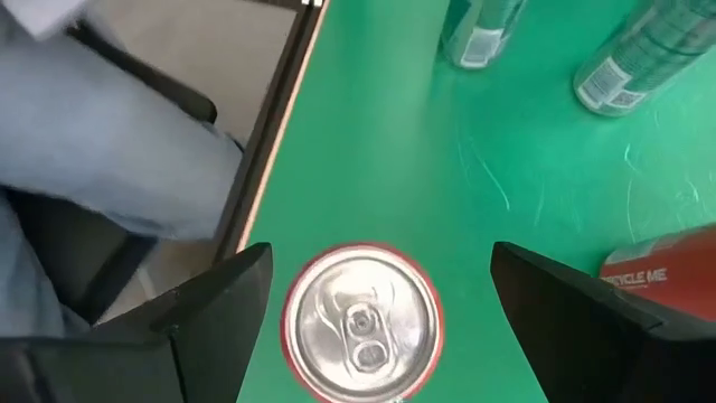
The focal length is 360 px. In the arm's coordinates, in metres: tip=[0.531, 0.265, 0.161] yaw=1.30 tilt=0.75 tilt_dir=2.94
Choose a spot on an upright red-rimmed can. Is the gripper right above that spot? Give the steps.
Upright red-rimmed can: at (360, 322)
Going straight down, the gripper lands at: (388, 274)
Offset right in the image ≈ -0.011 m
Offset up in the image ≈ -0.018 m
Image right, in the arm's axes = (cos(yaw), sin(yaw)) = (cos(1.30), sin(1.30)) = (0.267, 0.964)
Image up, in the arm's axes = (-sin(yaw), cos(yaw)) = (-0.964, 0.267)
Move = offset right × image right + offset up × image up = -0.011 × (0.267, 0.964) + (-0.018) × (-0.964, 0.267) = (0.014, -0.015) m
New position = tip + move = (0.531, 0.265) + (0.014, -0.015) = (0.545, 0.250) m
Length of the move = √(0.014² + (-0.015)²) = 0.021 m
Lined up (within 0.02 m)? 0.021 ≥ 0.02, so no
